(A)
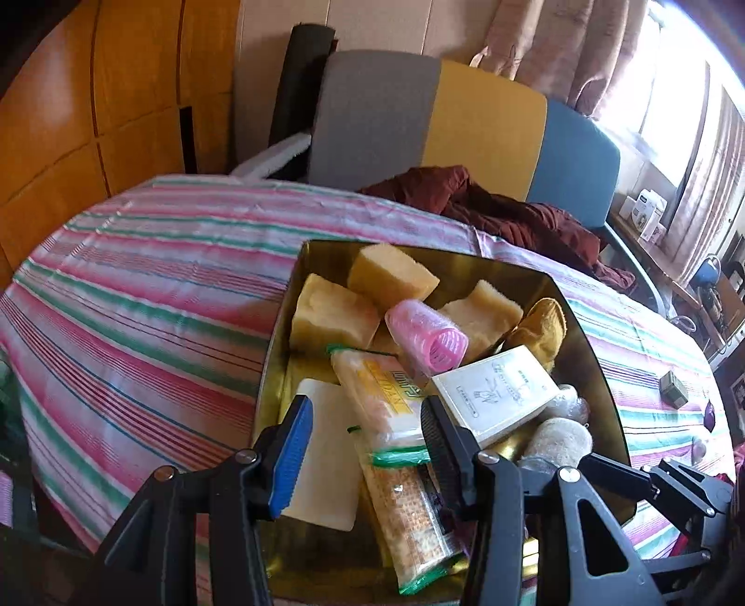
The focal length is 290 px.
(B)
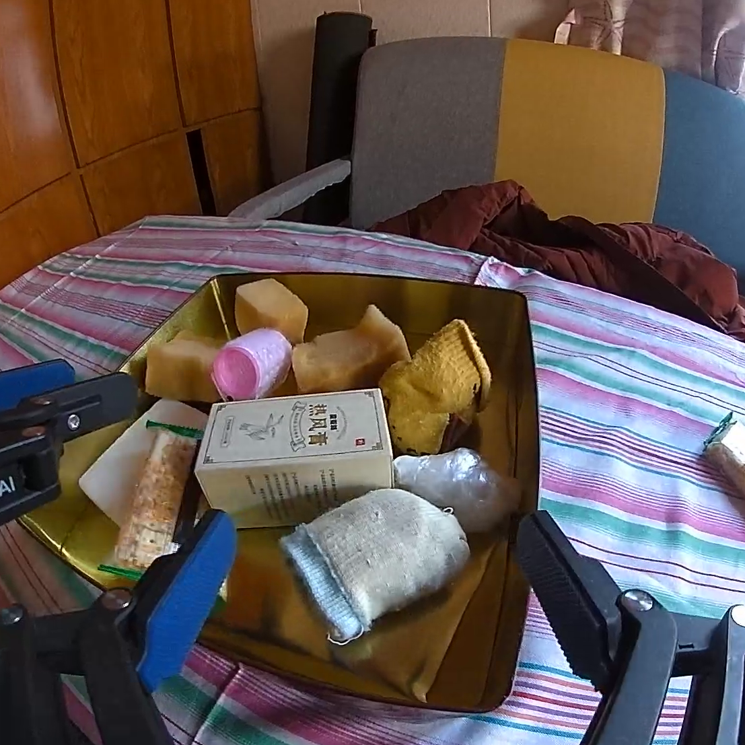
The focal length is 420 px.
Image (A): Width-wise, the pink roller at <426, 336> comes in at 4 cm.
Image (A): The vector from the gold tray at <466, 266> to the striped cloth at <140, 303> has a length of 37 cm.
